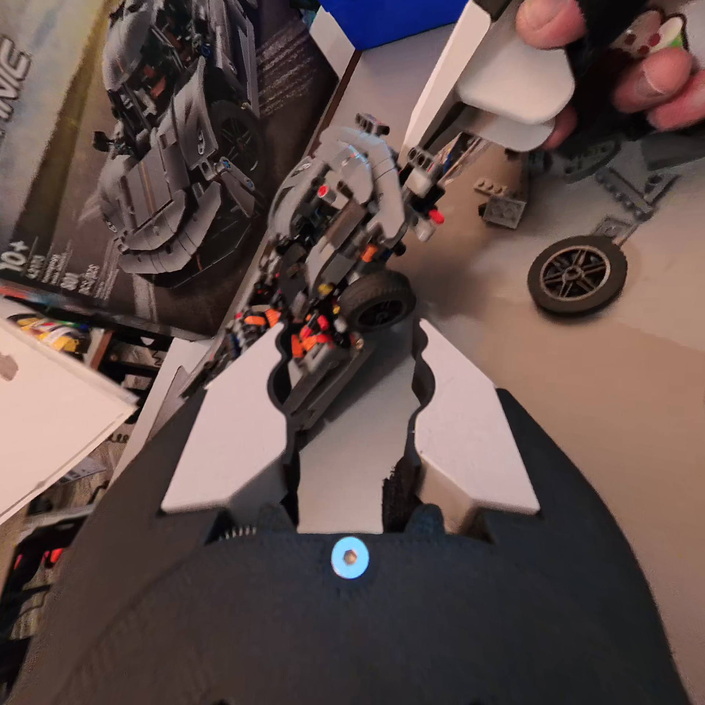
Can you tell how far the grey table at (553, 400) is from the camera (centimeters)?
That's 16.3 centimetres.

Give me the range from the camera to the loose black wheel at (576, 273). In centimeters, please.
It's 15.9 centimetres away.

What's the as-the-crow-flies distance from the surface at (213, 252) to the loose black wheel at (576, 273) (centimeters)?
Close to 37.1 centimetres.

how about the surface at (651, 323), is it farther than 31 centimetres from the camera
No.

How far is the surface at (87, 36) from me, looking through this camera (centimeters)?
I'd say 23.8 centimetres.

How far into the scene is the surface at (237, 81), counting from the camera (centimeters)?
Roughly 31.3 centimetres.

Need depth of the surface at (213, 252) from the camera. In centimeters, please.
I'd estimate 37.0 centimetres.

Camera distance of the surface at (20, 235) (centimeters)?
Roughly 26.1 centimetres.

